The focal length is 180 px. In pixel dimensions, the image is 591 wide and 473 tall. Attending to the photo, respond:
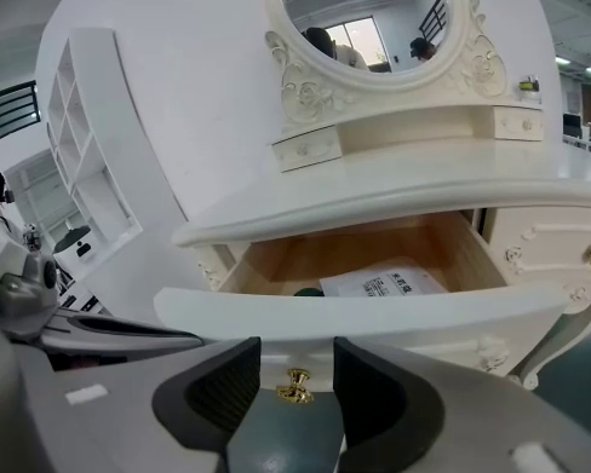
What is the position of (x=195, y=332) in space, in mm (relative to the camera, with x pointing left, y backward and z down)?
(74, -115, 70)

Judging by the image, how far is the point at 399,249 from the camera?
0.929 ft

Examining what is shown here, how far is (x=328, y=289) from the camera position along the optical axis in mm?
250

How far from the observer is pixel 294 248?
15.17 inches

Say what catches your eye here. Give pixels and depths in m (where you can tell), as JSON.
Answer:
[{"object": "oval mirror", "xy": [366, 5]}, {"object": "white printed packet", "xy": [385, 282], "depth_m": 0.231}]

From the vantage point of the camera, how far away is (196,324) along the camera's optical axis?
0.120 metres

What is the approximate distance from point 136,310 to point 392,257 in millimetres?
946

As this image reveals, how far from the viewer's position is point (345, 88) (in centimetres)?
41.5

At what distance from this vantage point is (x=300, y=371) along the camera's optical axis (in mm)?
104

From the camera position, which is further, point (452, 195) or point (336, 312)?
point (452, 195)

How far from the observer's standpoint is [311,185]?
26.8 cm

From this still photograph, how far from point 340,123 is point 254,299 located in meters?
0.421

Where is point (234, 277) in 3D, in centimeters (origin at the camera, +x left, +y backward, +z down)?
(8.5, -24.1, 5.6)

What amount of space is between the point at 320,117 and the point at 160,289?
0.945 meters

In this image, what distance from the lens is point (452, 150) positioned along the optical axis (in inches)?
9.89

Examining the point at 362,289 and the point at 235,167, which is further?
the point at 235,167

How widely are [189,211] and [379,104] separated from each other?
92.6cm
